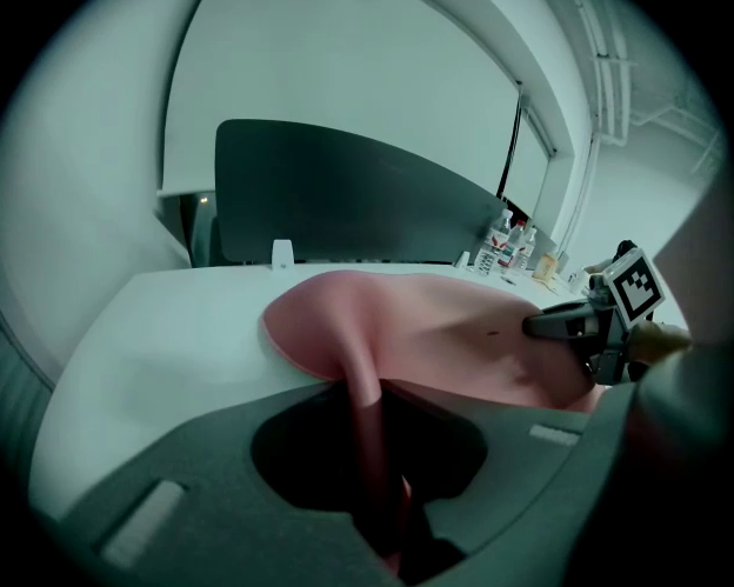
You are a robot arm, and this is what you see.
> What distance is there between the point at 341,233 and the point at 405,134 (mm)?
Measured in 3D, the distance from the point at 341,233 to the point at 405,134 is 403mm.
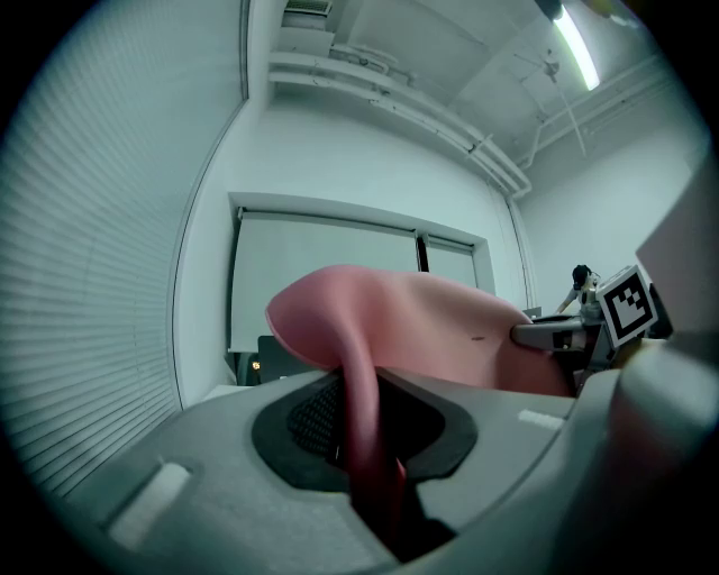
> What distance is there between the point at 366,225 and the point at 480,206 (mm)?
Measured in 3D, the distance from the point at 366,225 to the point at 480,206 is 1543mm.
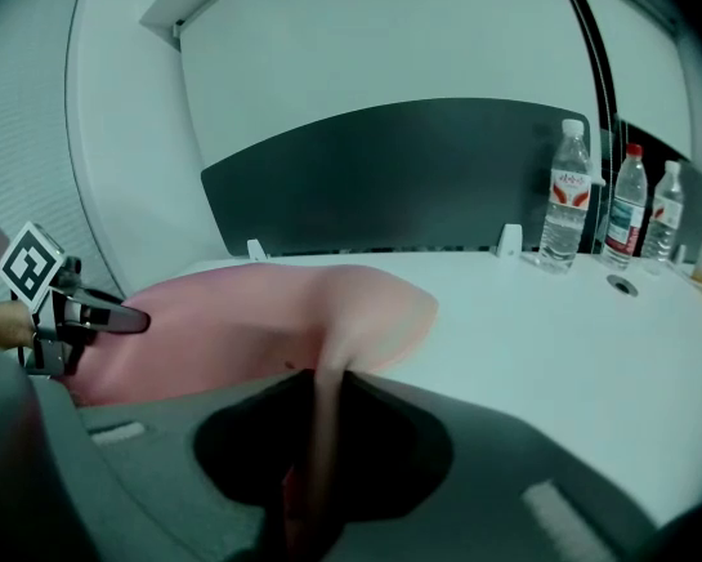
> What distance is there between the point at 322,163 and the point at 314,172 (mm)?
Measured in 3D, the distance from the point at 322,163 to the point at 314,172 is 22mm.
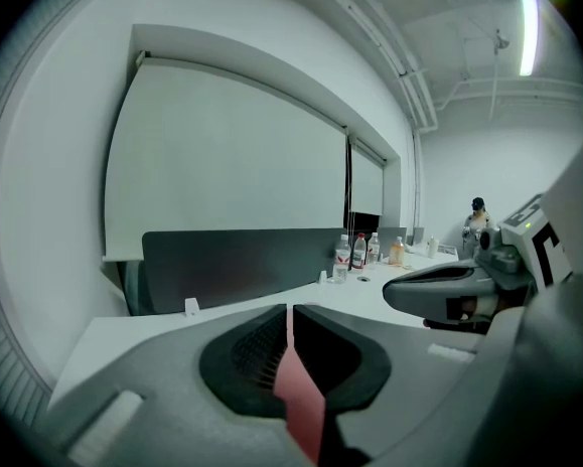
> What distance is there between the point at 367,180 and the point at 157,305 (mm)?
Measured in 3D, the distance from the point at 367,180 to the point at 157,305 is 1664mm.
